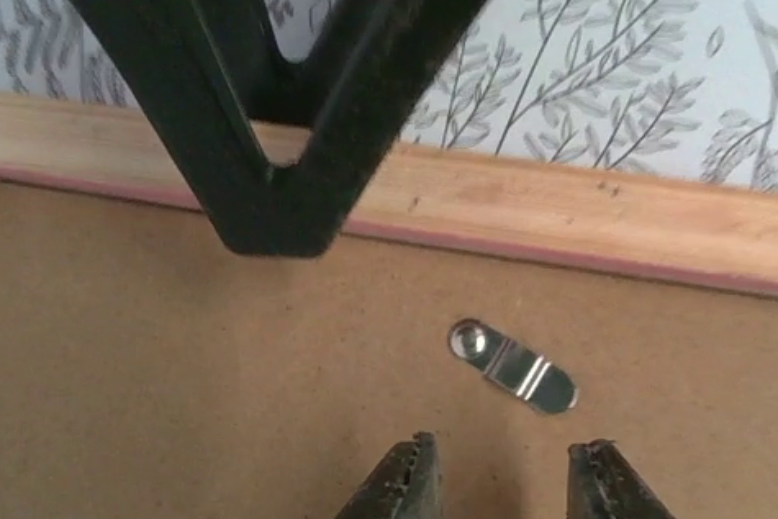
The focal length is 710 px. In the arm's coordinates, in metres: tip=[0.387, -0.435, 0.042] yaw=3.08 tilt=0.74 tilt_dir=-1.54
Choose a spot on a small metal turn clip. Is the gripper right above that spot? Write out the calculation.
Small metal turn clip: at (515, 365)
Spot straight below the gripper: (516, 475)
Offset right in the picture ≈ 0.001 m
Offset up in the picture ≈ 0.017 m
Picture right, in the arm's axes = (cos(yaw), sin(yaw)) = (cos(3.08), sin(3.08)) = (-0.998, 0.062)
Picture up, in the arm's axes = (-sin(yaw), cos(yaw)) = (-0.062, -0.998)
Move = offset right × picture right + offset up × picture up = 0.001 × (-0.998, 0.062) + 0.017 × (-0.062, -0.998) = (-0.002, -0.017) m
Goal = tip + move = (0.387, -0.435) + (-0.002, -0.017) = (0.385, -0.452) m
Length of the move = √((-0.002)² + (-0.017)²) = 0.017 m
Lined up (within 0.02 m)? 0.017 < 0.02, so yes
